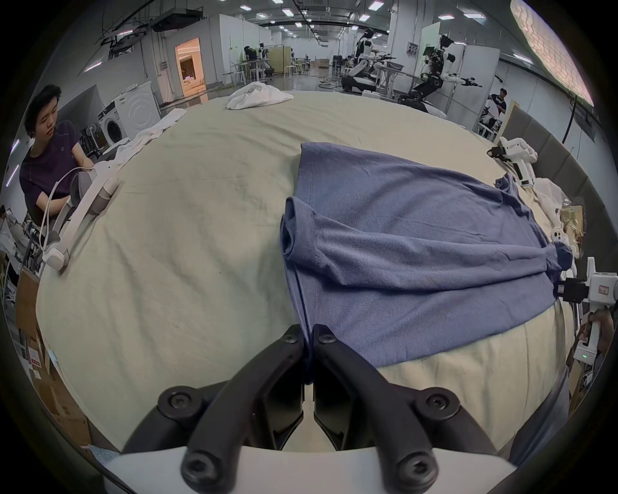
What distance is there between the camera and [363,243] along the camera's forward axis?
0.524 ft

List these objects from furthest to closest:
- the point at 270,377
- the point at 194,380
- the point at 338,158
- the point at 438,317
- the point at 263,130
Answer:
1. the point at 263,130
2. the point at 338,158
3. the point at 438,317
4. the point at 194,380
5. the point at 270,377

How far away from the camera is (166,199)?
21.1cm

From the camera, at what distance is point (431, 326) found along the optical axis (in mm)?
131

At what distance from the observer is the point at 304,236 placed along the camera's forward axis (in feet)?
0.482

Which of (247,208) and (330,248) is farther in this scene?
(247,208)

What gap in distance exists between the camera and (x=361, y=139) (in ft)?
1.036

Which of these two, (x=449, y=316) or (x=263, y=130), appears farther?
(x=263, y=130)

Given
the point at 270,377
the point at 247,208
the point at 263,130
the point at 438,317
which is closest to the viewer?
the point at 270,377

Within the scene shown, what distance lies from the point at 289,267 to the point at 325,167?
15.8 centimetres

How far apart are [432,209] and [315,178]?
6.33 inches

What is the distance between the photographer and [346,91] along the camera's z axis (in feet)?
8.958

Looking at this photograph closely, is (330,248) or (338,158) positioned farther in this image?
(338,158)

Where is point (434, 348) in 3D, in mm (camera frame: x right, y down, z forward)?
(111, 90, 121)

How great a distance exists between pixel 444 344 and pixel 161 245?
315 millimetres

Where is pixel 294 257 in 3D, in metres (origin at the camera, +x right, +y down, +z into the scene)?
(-0.012, 0.008, 0.143)

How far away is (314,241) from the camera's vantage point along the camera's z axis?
0.153 metres

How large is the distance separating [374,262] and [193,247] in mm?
181

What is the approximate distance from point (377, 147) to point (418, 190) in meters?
0.139

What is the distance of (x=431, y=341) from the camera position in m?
0.124

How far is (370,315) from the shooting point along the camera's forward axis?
13.6 centimetres

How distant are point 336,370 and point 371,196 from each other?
188 millimetres

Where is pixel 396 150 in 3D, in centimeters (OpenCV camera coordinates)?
(17.0, -19.0, 29.9)
